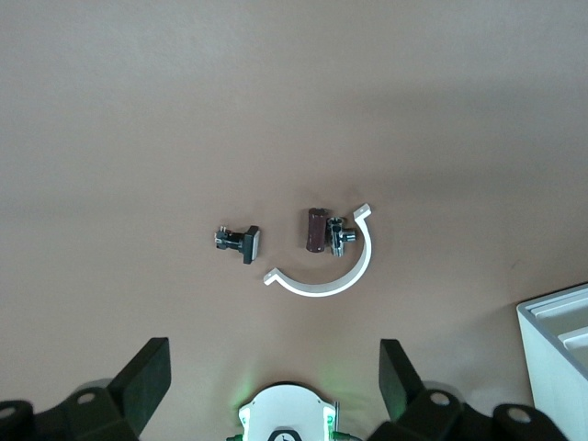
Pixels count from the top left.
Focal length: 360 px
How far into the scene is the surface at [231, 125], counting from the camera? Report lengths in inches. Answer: roughly 18.9 in
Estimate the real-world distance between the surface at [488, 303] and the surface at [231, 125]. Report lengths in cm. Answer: roughly 51.0 cm
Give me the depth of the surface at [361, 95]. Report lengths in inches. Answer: roughly 18.3 in
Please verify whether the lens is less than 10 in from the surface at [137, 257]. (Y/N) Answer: N
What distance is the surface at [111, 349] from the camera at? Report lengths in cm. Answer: roughly 64.0 cm
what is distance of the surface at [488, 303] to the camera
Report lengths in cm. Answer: roughly 60.3 cm
